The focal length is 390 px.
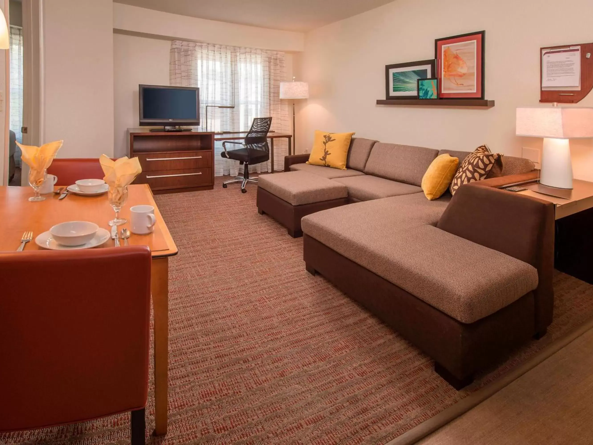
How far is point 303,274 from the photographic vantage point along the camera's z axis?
2849mm

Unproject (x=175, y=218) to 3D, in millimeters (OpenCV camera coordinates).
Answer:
(-1277, -44, 4199)

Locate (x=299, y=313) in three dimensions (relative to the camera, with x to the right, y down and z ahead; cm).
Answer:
(2, 54, 232)

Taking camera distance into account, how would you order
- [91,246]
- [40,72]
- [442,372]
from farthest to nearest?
1. [40,72]
2. [442,372]
3. [91,246]

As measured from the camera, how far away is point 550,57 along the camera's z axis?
281 cm

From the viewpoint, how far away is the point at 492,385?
1689 mm

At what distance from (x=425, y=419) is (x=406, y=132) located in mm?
3419

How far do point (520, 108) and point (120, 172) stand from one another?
2407 millimetres

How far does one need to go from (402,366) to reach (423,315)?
0.90ft

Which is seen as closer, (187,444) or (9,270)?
(9,270)

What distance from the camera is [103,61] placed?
4426mm

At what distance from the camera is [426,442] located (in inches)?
55.5

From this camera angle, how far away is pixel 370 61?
4825 millimetres

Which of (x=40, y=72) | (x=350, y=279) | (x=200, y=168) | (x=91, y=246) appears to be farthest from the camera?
(x=200, y=168)

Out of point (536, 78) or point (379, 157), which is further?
point (379, 157)

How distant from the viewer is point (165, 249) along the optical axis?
1250 mm

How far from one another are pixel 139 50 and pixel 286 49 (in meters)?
2.23

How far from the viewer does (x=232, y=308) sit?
93.8 inches

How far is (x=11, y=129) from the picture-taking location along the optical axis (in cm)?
618

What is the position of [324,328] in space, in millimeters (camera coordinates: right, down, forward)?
(158, 583, 2160)

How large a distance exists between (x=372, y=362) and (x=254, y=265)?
138 cm

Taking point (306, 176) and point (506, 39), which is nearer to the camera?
point (506, 39)

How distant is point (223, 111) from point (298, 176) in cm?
284
